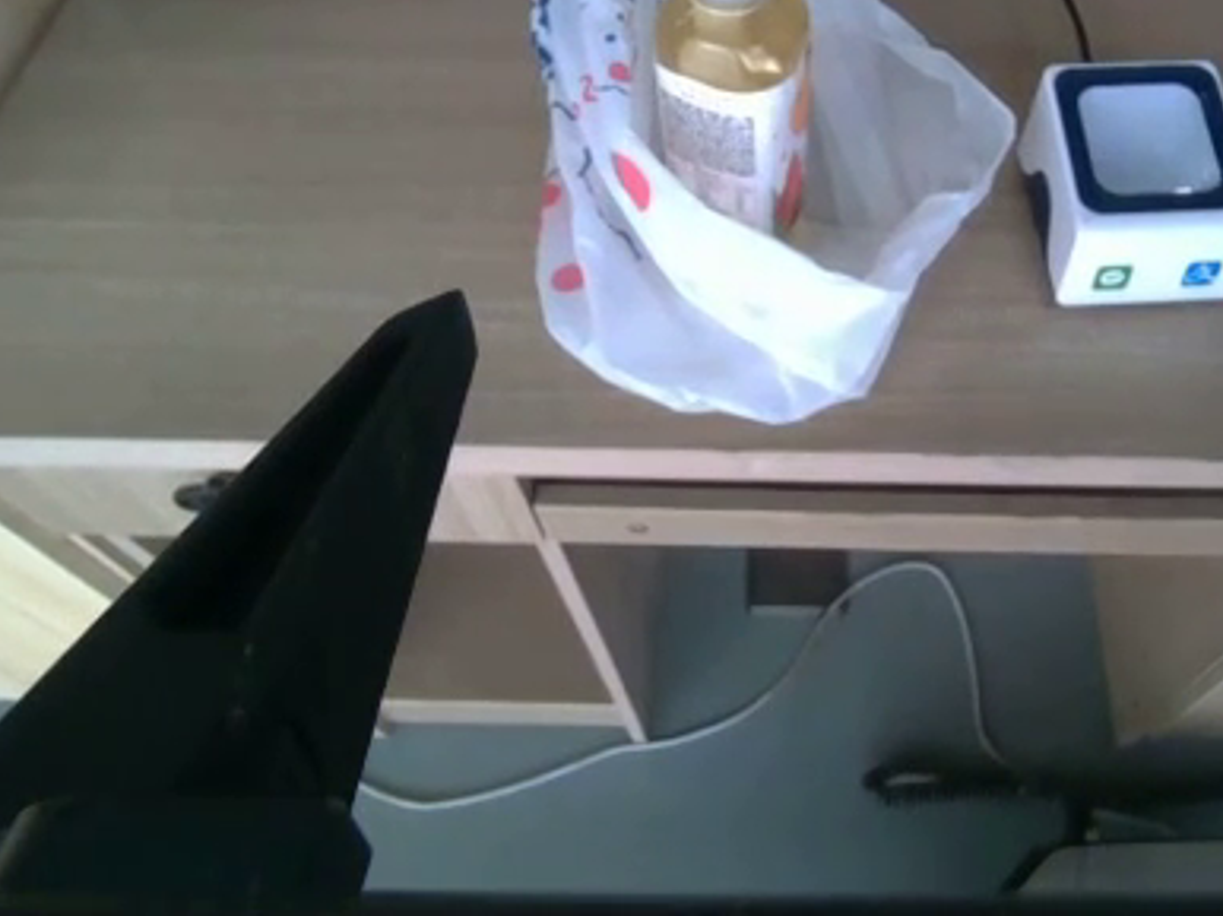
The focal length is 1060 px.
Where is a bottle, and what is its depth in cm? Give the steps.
Pixel: (730, 17)
Edge pixels: (657, 69), (806, 69)
Apparent span = 806 − 657 = 149 px
Physical span ≈ 5.6 cm
Depth = focal length × physical span ÷ apparent span = 1060 × 5.6 ÷ 149 = 39.8 cm
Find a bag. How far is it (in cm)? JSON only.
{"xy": [730, 318], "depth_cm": 40.5}
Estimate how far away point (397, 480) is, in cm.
10.5
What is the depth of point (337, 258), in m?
0.491
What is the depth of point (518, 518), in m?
0.531
